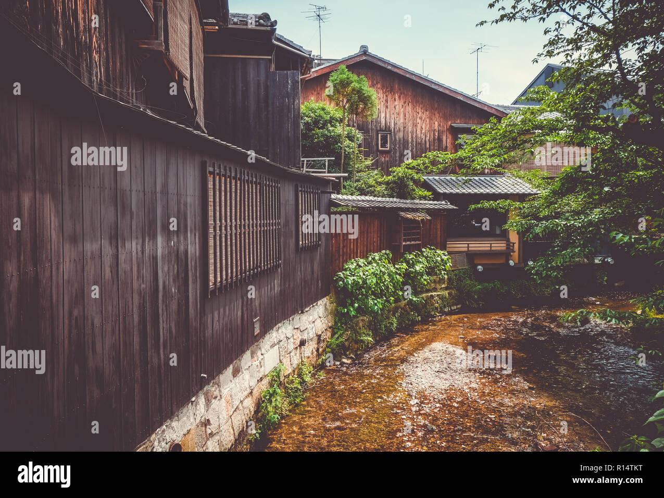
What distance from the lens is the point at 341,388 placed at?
10.3 metres

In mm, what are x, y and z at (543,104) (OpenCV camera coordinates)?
(5325, -3618, 10196)

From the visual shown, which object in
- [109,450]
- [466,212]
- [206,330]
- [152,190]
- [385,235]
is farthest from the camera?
[466,212]

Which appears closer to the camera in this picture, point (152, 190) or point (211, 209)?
point (152, 190)

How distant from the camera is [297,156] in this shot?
12909 mm

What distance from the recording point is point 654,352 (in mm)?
7825

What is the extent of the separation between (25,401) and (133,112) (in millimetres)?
2551

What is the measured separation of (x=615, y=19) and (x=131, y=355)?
1020 centimetres

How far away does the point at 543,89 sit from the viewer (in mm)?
10055

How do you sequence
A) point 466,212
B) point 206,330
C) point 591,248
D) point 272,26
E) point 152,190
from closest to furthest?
point 152,190 < point 206,330 < point 591,248 < point 272,26 < point 466,212

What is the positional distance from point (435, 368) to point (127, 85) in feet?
33.2

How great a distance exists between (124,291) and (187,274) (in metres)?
1.36

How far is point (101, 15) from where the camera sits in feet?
17.6

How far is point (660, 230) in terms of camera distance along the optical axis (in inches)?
324

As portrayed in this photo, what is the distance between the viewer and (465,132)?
81.2ft

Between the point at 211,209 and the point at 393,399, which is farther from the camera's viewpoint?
the point at 393,399

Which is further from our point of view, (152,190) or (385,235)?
(385,235)

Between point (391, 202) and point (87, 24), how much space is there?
12.3 m

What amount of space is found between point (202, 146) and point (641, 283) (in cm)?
2181

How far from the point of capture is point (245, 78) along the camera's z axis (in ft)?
41.1

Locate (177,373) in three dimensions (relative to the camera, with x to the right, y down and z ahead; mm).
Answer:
(-1926, 1552, 5050)

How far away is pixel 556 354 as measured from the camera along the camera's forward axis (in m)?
13.3

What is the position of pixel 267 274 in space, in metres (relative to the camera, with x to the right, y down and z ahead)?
(-1.34, 0.53, 8.42)
